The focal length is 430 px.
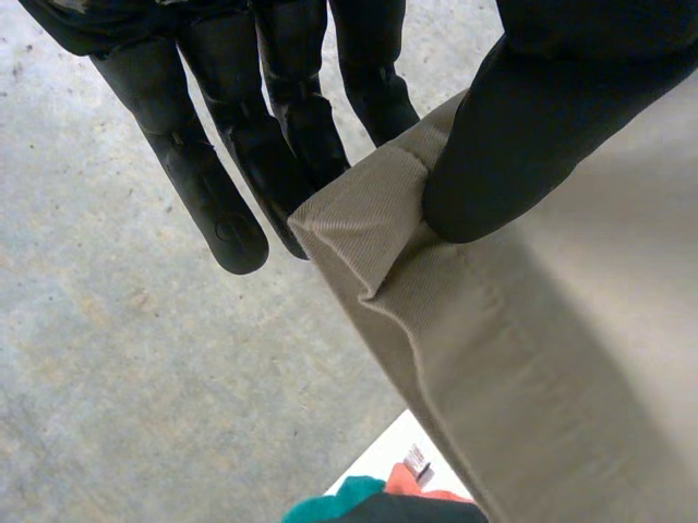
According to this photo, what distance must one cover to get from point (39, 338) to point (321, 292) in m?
0.40

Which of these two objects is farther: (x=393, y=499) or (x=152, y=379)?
(x=152, y=379)

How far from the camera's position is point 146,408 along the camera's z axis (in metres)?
0.61

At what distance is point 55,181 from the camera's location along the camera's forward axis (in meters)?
0.61

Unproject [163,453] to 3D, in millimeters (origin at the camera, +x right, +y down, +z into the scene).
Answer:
(-269, 272, 612)

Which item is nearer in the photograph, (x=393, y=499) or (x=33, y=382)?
(x=393, y=499)

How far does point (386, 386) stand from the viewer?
71.1cm

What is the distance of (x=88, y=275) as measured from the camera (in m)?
0.61

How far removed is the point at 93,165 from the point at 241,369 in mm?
375

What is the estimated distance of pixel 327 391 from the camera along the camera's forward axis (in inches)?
26.97

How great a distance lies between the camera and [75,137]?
623 millimetres

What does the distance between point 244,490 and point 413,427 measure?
270 millimetres

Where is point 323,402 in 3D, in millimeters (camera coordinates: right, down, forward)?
(-42, 219, 681)

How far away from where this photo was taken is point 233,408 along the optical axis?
0.64 metres

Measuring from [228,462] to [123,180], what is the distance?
0.45 metres

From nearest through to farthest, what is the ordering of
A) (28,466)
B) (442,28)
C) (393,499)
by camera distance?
1. (393,499)
2. (28,466)
3. (442,28)

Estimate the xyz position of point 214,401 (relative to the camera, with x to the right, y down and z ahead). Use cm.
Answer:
(-20.3, 20.4, 63.7)

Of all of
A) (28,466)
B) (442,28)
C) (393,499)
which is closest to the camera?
(393,499)

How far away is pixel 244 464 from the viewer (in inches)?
25.19

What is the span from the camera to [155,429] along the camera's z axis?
2.009 ft

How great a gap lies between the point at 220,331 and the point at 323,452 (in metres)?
0.25

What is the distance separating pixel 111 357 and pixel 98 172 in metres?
0.27
